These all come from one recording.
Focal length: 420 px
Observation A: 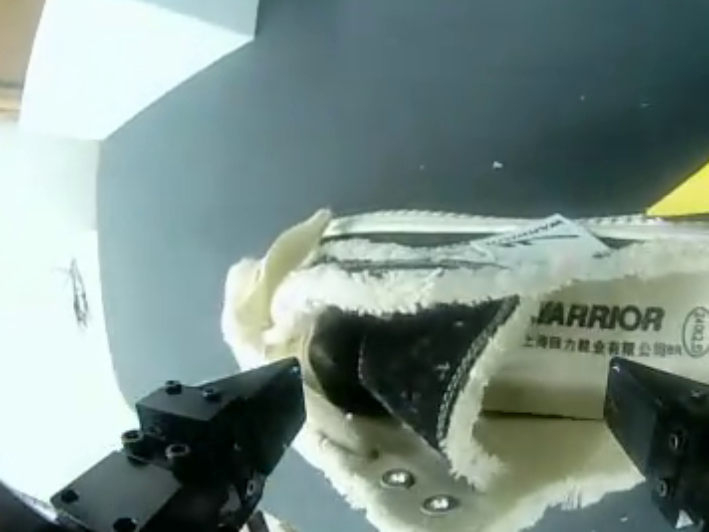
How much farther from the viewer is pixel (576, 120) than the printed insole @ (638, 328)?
Approx. 3.0 centimeters.

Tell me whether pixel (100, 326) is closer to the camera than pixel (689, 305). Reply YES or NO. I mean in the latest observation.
NO.

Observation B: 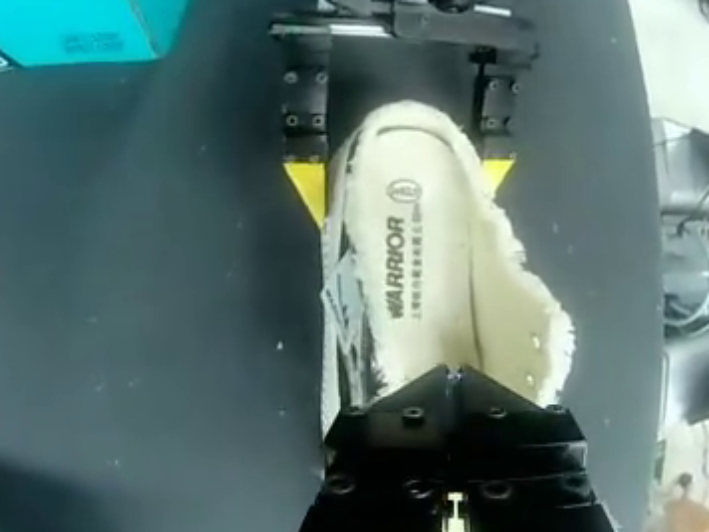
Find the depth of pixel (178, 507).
Approx. 21.9 centimeters.

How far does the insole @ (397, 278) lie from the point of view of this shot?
Approx. 20.4 centimeters.

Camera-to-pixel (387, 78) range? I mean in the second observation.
Approx. 24.1 centimeters.

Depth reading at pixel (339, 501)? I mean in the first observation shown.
Approx. 26.9 centimeters.

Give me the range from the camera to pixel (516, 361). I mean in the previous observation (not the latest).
Approx. 14.6 centimeters.

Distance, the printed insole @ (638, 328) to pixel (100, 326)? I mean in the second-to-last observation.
Approx. 69.3 centimeters.

